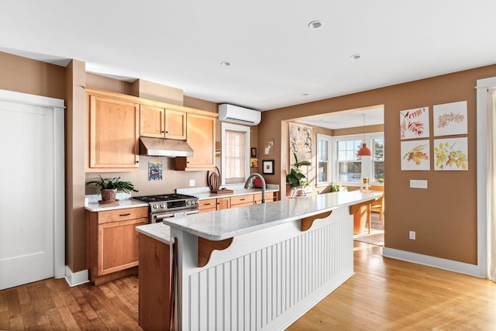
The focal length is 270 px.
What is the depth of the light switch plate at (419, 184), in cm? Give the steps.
Endpoints: (409, 183), (427, 184)
Physical size ≈ 25.1 cm
Size in pixels = sqrt((427 - 409)^2 + (184 - 183)^2) = 18 px
Distance from the camera = focal length * physical size / size in pixels = 270 * 25.1 / 18 = 376.5 cm
